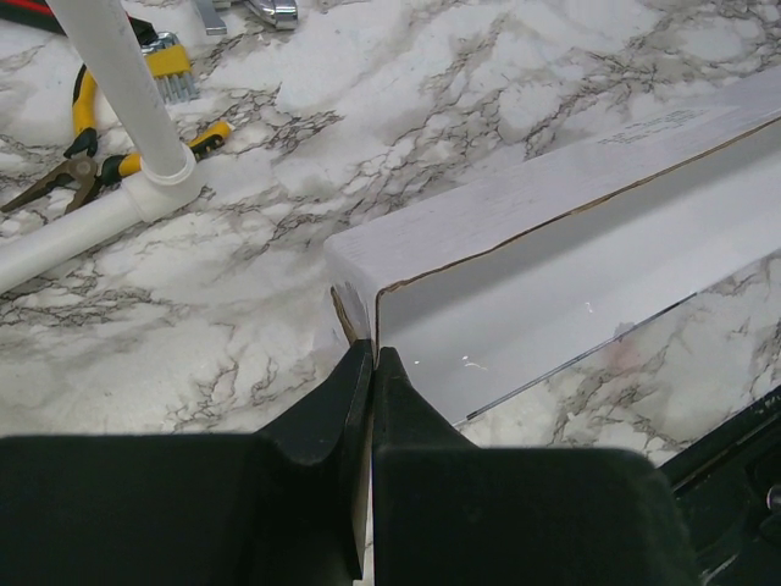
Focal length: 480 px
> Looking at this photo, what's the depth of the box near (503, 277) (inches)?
6.6 in.
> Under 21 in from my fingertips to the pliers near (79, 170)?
Yes.
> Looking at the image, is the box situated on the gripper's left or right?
Right.
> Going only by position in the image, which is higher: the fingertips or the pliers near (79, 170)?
The pliers near (79, 170).
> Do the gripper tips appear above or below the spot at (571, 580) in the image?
Above.
